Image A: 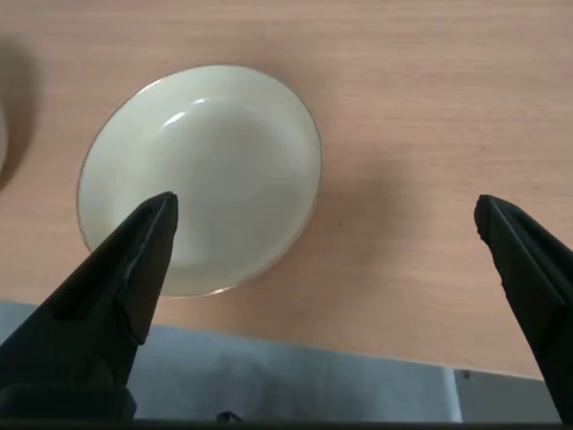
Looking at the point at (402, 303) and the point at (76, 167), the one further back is the point at (76, 167).
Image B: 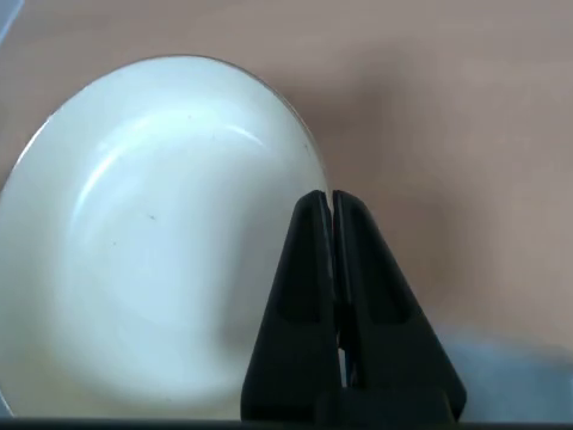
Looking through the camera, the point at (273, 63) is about 295 mm away.
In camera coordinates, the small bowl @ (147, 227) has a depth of 165 mm.
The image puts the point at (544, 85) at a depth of 207 mm.
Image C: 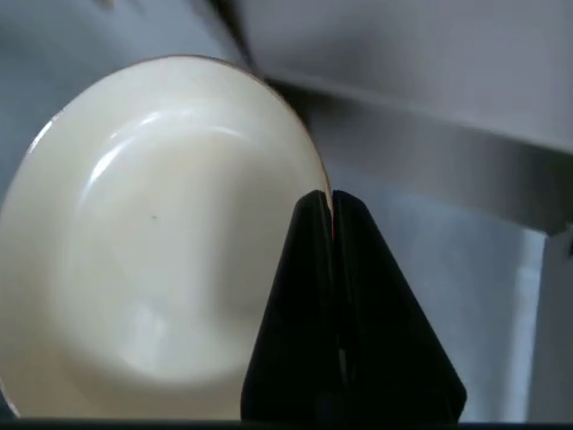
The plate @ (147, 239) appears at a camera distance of 167 mm.
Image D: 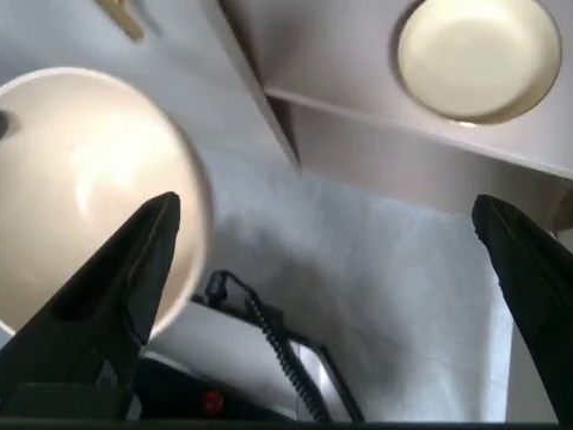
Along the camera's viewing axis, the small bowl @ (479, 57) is 369 mm out.
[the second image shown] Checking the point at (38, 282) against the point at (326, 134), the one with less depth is the point at (38, 282).
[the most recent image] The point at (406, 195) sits 621 mm from the camera.
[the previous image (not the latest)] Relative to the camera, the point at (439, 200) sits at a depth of 576 mm.
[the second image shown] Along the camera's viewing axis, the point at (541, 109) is 202 mm out.
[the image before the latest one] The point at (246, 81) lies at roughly 144 mm from the camera.
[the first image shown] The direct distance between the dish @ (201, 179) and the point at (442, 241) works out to 144 mm.
